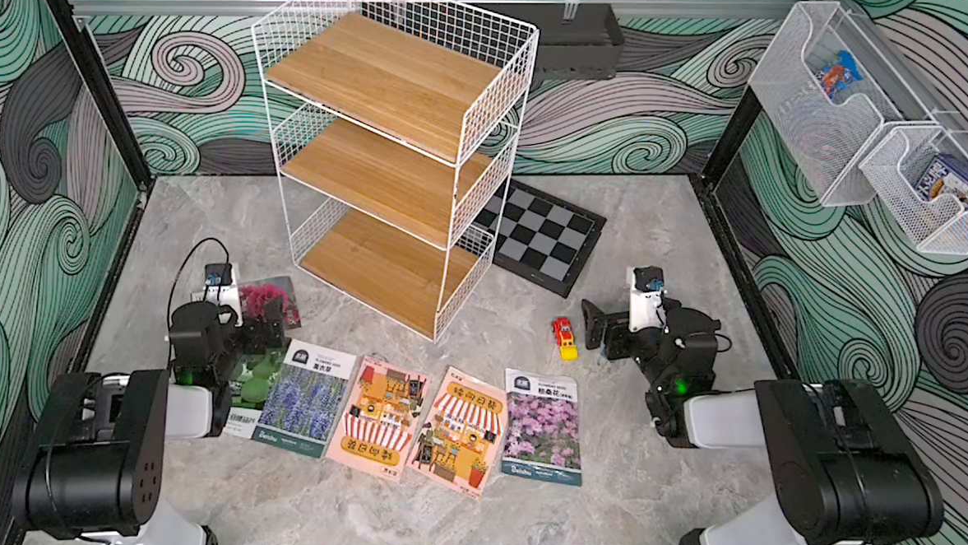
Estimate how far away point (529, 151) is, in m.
1.25
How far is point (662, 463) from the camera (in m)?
0.86
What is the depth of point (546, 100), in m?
1.15
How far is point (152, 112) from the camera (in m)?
1.17
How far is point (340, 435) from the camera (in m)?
0.89
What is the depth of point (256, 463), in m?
0.87
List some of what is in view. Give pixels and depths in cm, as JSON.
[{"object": "lavender flower seed bag", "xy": [303, 402], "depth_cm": 92.5}, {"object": "black grey chessboard box", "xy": [547, 242], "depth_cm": 109.4}]
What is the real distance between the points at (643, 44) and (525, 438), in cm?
70.1
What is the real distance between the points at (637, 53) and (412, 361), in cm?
66.8
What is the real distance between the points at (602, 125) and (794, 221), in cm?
37.5
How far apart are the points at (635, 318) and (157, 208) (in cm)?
90.6
